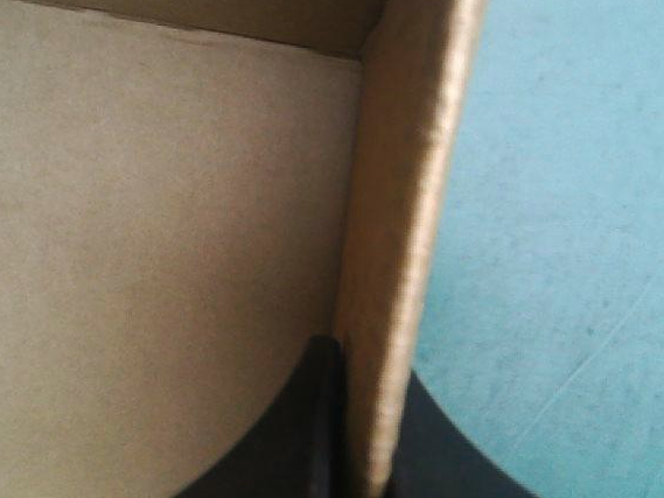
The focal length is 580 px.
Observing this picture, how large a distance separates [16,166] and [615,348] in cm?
17.0

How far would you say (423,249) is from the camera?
0.239 ft

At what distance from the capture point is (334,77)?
5.79 inches

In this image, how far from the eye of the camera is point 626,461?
172 mm

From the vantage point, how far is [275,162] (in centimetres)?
15.1

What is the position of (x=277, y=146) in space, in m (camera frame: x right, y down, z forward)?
(-0.014, -0.027, 0.150)

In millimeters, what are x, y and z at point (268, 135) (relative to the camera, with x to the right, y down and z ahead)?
(-16, -30, 150)

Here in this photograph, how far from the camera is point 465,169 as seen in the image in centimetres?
15.7

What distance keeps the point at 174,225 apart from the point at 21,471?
0.273 feet

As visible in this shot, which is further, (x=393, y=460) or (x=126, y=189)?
(x=126, y=189)

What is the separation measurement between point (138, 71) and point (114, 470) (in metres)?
0.110

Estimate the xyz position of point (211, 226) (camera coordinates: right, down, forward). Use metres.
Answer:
(-0.032, -0.006, 0.154)

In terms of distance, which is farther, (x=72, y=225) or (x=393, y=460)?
(x=72, y=225)

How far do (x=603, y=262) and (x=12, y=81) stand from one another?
0.164 metres

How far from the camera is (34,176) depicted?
5.94 inches

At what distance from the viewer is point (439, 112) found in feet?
0.225

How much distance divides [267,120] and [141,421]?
0.297 feet

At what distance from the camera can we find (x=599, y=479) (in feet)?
0.565

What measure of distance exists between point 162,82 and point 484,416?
12.7 centimetres

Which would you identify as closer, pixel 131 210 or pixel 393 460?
pixel 393 460

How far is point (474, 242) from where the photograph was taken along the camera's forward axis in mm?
160
